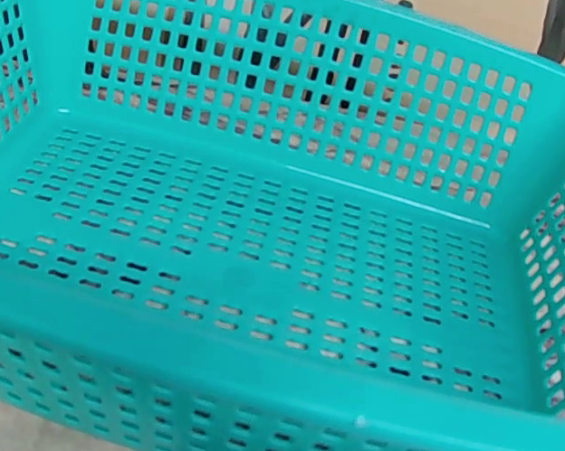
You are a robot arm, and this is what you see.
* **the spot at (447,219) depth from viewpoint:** 32 cm
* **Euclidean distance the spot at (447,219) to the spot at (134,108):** 18 cm
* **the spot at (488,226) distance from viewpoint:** 32 cm
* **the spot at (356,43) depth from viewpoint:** 28 cm
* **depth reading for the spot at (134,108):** 31 cm
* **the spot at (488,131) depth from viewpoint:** 29 cm
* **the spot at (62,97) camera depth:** 31 cm
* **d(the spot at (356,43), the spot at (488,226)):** 12 cm
